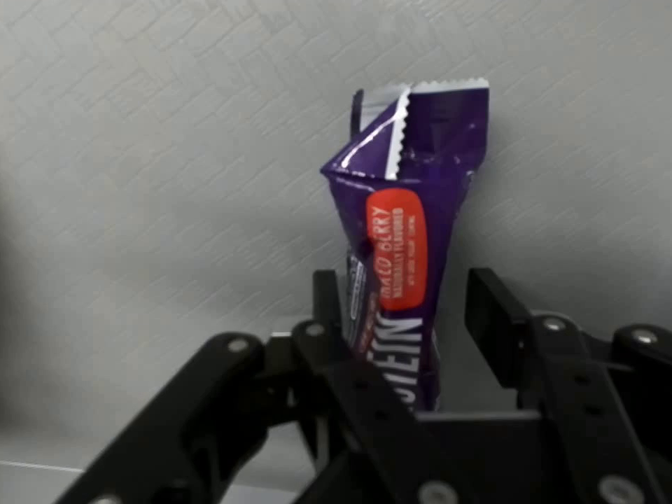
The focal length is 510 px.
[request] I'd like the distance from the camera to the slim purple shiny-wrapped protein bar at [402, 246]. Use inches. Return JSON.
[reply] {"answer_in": 5.6}
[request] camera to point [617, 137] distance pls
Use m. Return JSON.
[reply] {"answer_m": 0.178}
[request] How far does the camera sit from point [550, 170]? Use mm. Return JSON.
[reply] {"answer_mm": 180}
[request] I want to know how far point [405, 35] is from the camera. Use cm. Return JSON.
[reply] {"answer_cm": 16.3}
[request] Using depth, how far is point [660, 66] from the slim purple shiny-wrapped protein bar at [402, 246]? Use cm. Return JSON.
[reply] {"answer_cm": 10.9}
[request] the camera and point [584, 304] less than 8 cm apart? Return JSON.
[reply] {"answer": false}
